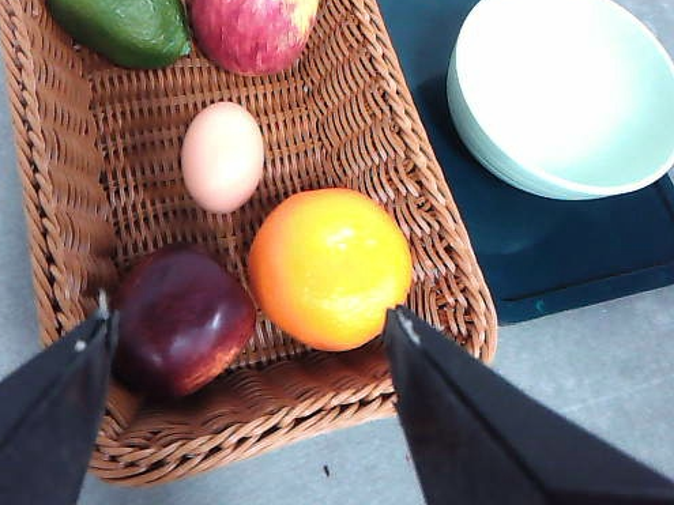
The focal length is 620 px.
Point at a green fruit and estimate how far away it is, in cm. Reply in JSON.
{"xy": [108, 0], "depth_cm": 32.0}
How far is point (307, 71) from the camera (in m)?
0.381
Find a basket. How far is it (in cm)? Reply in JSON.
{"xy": [98, 127], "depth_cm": 34.9}
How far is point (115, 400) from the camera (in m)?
0.262
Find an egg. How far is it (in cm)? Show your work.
Position in the image: (222, 144)
Opposite edges: (222, 102), (222, 213)
Apparent span = 213 − 102 = 111 px
Real span ≈ 5.9 cm
Distance = focal length × real span / apparent span = 620 × 5.9 / 111 = 33.0 cm
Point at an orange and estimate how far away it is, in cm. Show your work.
Position in the image: (328, 259)
Opposite edges: (283, 328), (376, 204)
Apparent span = √((376 − 283)² + (328 − 204)²) = 155 px
Real span ≈ 7.3 cm
Distance = focal length × real span / apparent span = 620 × 7.3 / 155 = 29.2 cm
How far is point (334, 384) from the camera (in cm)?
27.5
